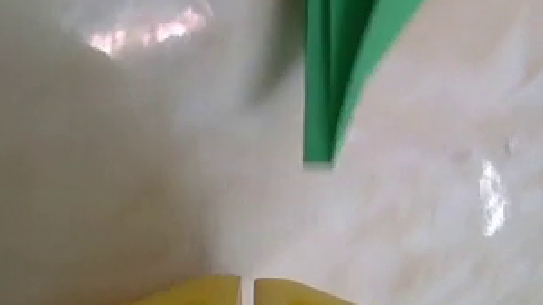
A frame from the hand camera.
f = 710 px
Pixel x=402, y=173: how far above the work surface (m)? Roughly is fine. Approximately 0.00 m.
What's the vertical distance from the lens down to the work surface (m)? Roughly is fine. Approximately 0.06 m.
